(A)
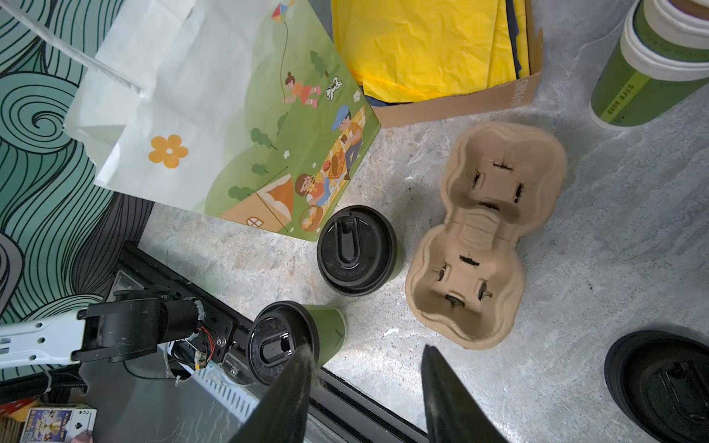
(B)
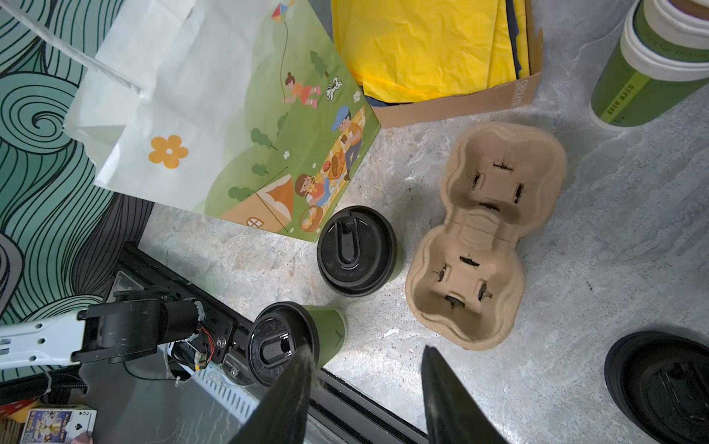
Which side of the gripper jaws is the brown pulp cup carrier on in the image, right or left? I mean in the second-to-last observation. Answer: right
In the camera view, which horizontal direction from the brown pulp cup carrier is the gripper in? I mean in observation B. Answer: left
